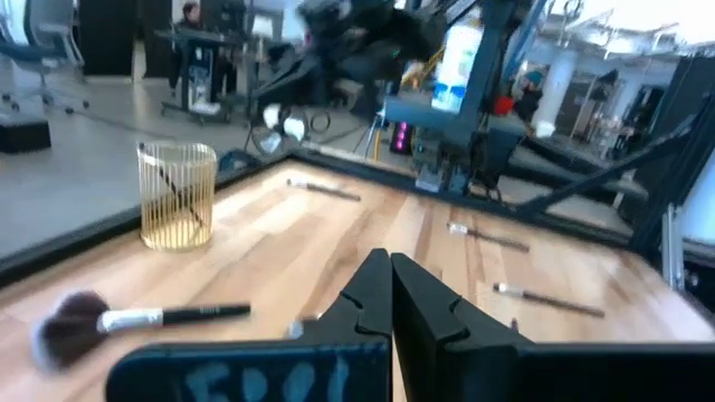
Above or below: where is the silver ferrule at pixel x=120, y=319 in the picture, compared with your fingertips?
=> below
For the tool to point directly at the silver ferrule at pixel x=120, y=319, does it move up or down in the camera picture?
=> down
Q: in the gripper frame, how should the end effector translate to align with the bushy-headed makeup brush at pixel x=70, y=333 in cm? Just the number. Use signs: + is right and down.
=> -20.5, 10.8
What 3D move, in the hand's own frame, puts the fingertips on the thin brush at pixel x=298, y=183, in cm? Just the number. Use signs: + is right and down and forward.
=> -9.6, 8.6, 37.5
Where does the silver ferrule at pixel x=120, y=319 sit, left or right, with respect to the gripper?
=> left
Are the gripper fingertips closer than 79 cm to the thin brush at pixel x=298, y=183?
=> yes
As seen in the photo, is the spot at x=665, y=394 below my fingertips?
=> yes
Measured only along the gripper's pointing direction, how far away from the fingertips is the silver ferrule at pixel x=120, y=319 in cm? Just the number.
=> 11.4
